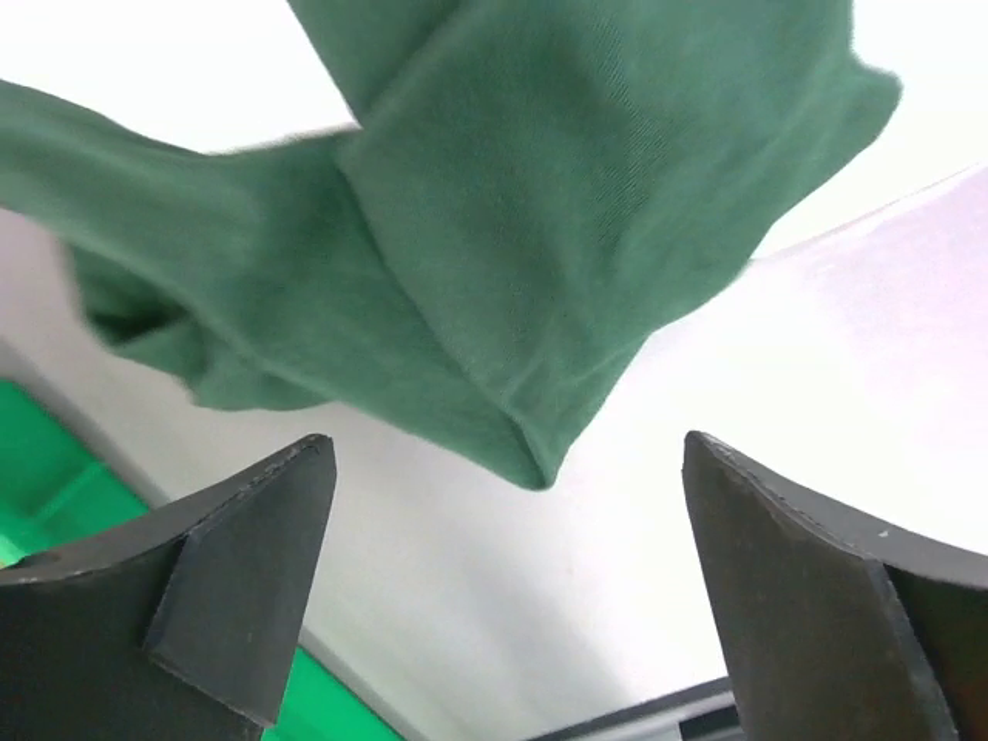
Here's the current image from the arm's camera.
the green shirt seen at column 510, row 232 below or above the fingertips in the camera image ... Above.
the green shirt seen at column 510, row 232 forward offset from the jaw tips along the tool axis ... 1.4 inches.
